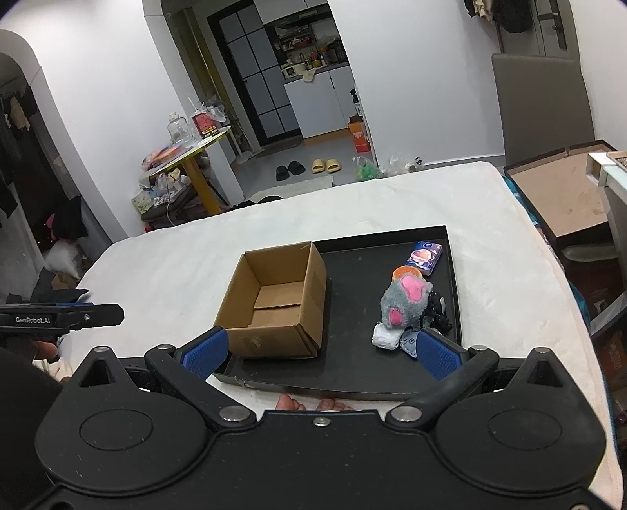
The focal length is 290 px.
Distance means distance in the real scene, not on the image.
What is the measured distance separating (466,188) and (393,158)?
3.034 ft

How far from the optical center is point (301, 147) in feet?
8.805

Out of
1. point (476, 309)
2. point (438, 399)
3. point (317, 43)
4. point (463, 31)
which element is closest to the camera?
point (438, 399)

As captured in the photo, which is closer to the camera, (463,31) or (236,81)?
(463,31)

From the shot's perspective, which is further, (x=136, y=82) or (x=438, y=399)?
(x=136, y=82)

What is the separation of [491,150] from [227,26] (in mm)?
2843

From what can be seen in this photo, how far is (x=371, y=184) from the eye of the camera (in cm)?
79.3

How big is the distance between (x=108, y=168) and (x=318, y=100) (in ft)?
6.048

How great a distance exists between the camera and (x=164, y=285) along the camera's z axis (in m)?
0.752

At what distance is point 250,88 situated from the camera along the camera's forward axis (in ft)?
9.103

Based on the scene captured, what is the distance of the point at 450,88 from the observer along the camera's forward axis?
1.231 metres

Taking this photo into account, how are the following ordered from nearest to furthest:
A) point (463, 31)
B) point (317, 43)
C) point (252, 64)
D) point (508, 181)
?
point (508, 181) < point (463, 31) < point (317, 43) < point (252, 64)

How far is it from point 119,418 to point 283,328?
32.7 centimetres

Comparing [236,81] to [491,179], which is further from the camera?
[236,81]

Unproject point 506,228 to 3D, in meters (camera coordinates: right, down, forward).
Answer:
(0.359, -0.057, 0.478)

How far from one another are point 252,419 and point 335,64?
274.7 cm

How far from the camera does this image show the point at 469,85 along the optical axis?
1.189 m

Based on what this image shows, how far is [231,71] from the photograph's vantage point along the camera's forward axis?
263.0cm

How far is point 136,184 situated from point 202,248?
1174 mm

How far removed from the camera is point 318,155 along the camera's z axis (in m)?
2.340

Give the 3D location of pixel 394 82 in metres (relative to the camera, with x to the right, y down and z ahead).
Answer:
(0.391, -0.904, 1.279)

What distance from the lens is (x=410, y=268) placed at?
460 millimetres

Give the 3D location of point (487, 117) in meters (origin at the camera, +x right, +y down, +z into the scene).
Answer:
(0.922, -0.767, 1.276)
